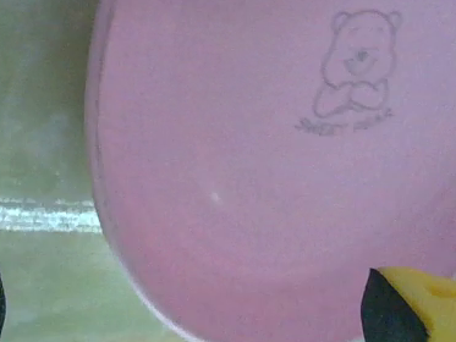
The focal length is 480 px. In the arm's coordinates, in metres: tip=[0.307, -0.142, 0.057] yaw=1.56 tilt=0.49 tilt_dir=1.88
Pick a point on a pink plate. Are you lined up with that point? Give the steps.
Pink plate: at (328, 88)
Going straight down, the gripper lands at: (106, 159)
Offset right in the picture ≈ 0.079 m
Offset up in the picture ≈ 0.011 m
Picture right, in the arm's axes = (cos(yaw), sin(yaw)) = (cos(1.56), sin(1.56)) = (0.011, 1.000)
Picture up, in the arm's axes = (-sin(yaw), cos(yaw)) = (-1.000, 0.011)
Move = offset right × picture right + offset up × picture up = 0.079 × (0.011, 1.000) + 0.011 × (-1.000, 0.011) = (-0.010, 0.079) m
Target = tip + move = (0.307, -0.142) + (-0.010, 0.079) = (0.297, -0.063) m
Length of the move = √((-0.010)² + 0.079²) = 0.080 m
Lined up (within 0.02 m)? 0.080 ≥ 0.02, so no
